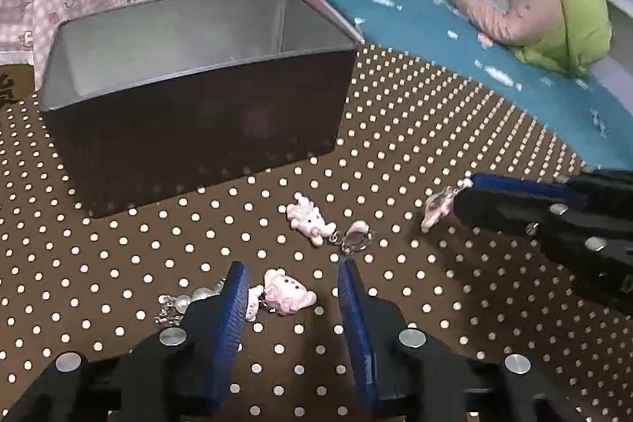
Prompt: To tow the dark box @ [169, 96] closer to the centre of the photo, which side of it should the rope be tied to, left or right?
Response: Right.

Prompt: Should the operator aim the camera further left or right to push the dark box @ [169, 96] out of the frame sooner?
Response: Right.

